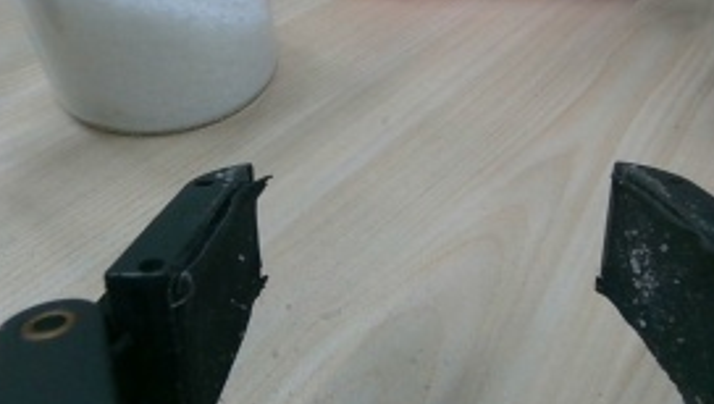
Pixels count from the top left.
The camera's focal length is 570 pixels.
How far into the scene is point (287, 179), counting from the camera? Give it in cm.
Roughly 17 cm from the viewpoint.
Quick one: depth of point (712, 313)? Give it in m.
About 0.07 m from the camera.
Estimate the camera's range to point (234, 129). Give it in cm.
It's 19 cm away.
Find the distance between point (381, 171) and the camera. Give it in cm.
Somewhere near 18 cm.
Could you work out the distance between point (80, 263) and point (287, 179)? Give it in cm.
I get 6 cm.
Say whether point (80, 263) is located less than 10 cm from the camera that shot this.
No
